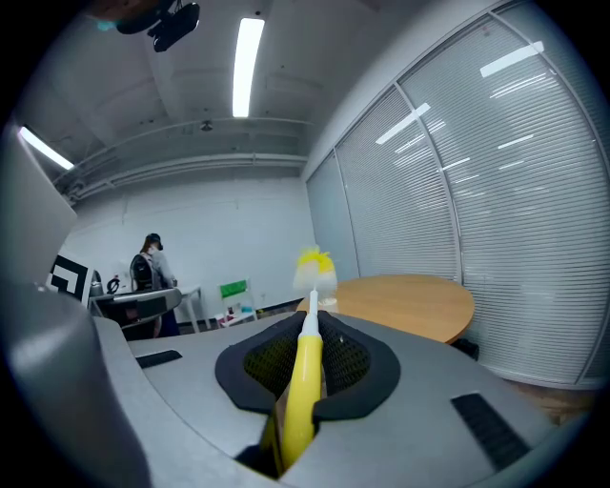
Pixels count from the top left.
Input: Between the point at x=193, y=304 and the point at x=401, y=196, which is nearer the lens? Answer in JSON.
Output: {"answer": "point at x=401, y=196"}
Input: Tell me how far into the scene the point at x=342, y=274 sits, measured from the camera. (Unit: feet) Answer in JSON.
Output: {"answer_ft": 6.5}
Input: Could you estimate how far the point at x=213, y=211 is from the camera in feet? Answer in JSON.
Output: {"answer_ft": 7.5}
Input: please estimate depth for the point at x=389, y=196
(Unit: feet) Answer in JSON.
Output: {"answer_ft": 3.8}
Input: Camera-to-point at x=265, y=202 range in feet? Answer in JSON.
Output: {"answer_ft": 8.6}
